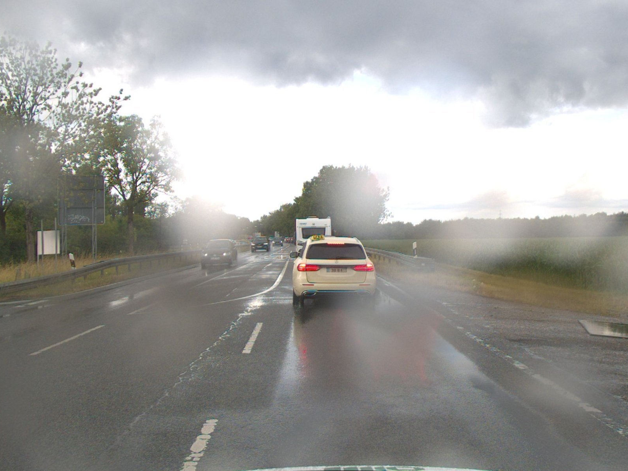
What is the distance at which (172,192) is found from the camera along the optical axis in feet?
157

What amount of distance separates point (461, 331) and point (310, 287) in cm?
387

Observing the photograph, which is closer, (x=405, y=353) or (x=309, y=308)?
(x=405, y=353)

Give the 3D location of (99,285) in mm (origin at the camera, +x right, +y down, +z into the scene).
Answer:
(-7483, 1644, 22440)

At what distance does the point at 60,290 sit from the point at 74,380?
46.8 feet

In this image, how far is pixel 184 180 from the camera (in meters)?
50.2

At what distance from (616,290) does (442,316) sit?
11.8 metres

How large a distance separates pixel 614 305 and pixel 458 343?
9682 mm

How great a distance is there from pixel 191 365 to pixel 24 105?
31.2m

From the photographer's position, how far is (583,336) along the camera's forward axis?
10047 millimetres

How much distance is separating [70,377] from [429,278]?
13.9m

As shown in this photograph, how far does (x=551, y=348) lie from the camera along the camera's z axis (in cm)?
865

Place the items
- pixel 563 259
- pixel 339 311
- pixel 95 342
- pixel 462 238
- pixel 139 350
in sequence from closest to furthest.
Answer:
pixel 139 350, pixel 95 342, pixel 339 311, pixel 563 259, pixel 462 238

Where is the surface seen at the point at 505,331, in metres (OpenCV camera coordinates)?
(3.08, 1.46, 10.07)

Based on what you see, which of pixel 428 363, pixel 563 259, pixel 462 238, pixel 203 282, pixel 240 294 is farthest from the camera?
pixel 462 238

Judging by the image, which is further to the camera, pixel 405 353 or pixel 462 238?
pixel 462 238

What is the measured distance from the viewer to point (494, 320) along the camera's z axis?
11.7m

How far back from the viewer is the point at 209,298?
638 inches

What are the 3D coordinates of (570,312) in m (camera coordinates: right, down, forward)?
(5.81, 1.66, 14.12)

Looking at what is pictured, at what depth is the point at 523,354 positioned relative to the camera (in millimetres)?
8170

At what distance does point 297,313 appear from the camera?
1307 cm

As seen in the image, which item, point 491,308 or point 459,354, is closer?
point 459,354

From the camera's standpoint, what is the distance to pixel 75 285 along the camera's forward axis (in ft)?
74.1
